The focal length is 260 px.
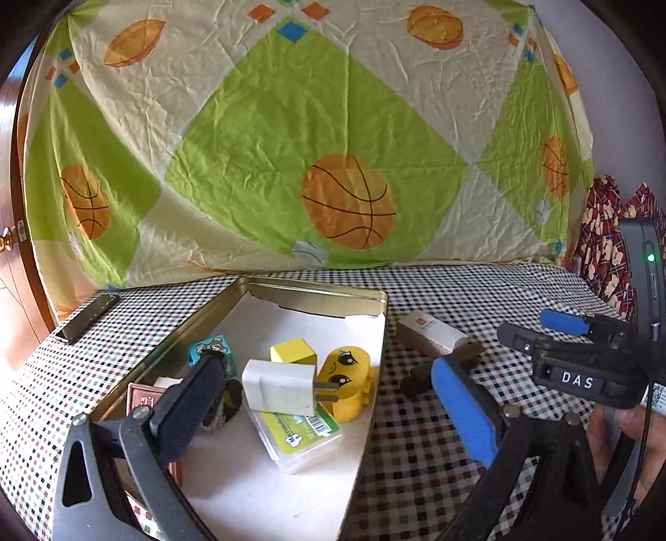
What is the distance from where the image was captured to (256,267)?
45.1 centimetres

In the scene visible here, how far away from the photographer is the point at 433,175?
0.380 meters

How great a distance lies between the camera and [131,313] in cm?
33.7

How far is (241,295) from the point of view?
0.333m

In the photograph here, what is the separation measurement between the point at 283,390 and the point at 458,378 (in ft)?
0.351

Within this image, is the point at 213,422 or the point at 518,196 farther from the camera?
the point at 518,196

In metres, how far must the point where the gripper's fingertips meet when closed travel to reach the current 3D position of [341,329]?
0.173

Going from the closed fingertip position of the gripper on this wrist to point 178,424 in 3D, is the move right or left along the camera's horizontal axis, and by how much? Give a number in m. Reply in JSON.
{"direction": "left", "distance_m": 0.050}

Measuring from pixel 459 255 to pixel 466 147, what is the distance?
0.215 m

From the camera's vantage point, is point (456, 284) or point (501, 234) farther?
point (501, 234)

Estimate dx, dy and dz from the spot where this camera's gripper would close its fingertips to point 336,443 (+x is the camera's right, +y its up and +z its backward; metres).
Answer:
(0.008, -0.075, -0.021)

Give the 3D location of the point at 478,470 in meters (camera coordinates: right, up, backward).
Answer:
(0.117, -0.142, -0.129)

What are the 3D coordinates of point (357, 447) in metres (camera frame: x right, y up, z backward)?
(0.024, -0.122, -0.161)

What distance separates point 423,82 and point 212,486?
570 millimetres

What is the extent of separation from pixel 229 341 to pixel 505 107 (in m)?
0.637

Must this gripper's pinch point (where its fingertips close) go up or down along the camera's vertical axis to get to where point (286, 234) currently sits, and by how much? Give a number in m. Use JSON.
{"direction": "up", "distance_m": 0.117}

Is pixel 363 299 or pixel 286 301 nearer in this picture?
pixel 363 299

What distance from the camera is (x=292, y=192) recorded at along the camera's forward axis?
0.370 m

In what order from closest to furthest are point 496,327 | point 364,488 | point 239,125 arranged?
point 364,488 < point 496,327 < point 239,125

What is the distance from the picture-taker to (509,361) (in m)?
0.231

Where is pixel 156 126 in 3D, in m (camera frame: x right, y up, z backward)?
(-0.271, 0.254, -0.283)

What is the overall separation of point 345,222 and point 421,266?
0.605 ft

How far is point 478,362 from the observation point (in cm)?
23.9

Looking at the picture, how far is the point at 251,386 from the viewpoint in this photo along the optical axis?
0.151m

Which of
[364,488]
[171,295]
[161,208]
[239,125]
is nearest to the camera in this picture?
[364,488]

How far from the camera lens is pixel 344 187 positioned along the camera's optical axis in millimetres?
376

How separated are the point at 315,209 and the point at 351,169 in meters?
0.086
